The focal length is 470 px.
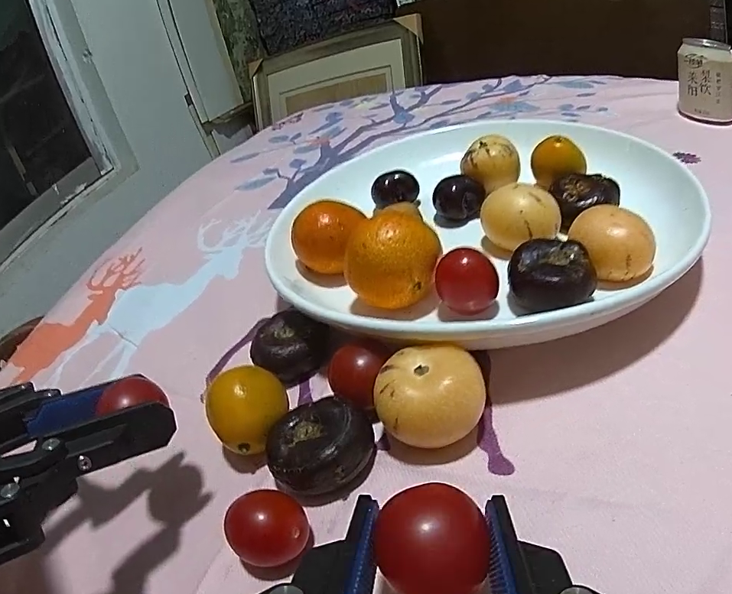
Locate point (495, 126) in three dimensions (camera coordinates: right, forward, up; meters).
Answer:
(0.098, 0.354, 0.141)

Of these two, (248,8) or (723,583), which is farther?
(248,8)

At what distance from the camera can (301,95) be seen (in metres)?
1.521

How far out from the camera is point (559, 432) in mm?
161

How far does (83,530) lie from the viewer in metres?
0.191

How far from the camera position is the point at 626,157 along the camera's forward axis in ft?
0.913

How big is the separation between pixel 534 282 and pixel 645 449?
0.083 m

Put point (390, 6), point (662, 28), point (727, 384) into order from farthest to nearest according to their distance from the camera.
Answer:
point (390, 6), point (662, 28), point (727, 384)

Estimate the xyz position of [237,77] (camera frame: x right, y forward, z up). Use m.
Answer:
(-0.499, 1.603, 0.842)

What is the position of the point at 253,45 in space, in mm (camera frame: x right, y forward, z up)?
(-461, 1624, 997)

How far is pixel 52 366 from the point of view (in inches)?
13.17

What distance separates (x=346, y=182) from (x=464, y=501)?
0.281 metres

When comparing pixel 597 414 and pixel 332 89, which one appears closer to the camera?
pixel 597 414

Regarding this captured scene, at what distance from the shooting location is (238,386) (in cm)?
18.9

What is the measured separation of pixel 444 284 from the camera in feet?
0.675

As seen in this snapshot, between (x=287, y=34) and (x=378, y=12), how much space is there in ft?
1.253

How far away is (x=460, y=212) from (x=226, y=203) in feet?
0.936

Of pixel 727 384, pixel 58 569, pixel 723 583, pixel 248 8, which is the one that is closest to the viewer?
pixel 723 583

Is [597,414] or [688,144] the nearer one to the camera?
[597,414]

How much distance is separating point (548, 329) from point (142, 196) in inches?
59.39

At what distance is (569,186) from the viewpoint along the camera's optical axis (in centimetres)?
25.2

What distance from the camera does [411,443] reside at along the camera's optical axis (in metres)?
0.163

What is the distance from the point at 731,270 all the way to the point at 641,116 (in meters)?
0.292
